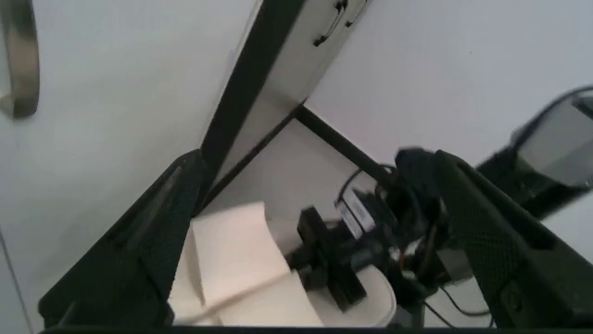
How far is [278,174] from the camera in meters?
1.01

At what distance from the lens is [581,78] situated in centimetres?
67.7

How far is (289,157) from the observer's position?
3.392 feet

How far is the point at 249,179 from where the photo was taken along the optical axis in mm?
1097

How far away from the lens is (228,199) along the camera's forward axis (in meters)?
1.12
